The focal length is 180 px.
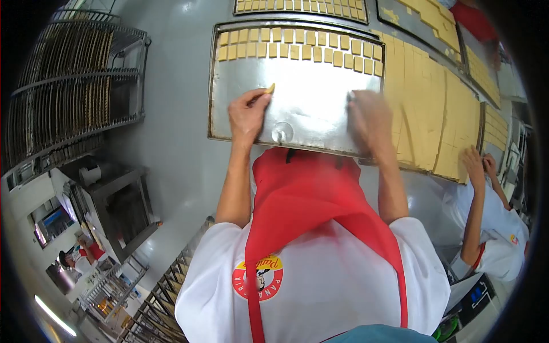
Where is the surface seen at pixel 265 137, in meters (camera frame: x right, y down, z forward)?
(-0.008, -0.102, 0.448)

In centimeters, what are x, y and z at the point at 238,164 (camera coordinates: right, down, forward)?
(-6.2, -2.7, 36.4)

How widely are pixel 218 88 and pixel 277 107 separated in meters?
0.164

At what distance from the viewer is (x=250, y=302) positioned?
0.530 feet

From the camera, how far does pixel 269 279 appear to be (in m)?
0.183

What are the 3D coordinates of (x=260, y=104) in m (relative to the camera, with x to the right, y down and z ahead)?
(-0.017, -0.155, 0.353)

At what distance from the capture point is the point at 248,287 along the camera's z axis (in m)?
0.179

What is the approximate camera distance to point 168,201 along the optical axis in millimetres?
2161

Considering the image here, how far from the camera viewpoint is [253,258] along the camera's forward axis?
0.709ft

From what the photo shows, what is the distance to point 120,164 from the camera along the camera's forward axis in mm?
1663

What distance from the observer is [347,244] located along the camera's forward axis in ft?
0.679

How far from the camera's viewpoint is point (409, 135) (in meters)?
0.388

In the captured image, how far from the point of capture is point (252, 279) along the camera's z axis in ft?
0.620
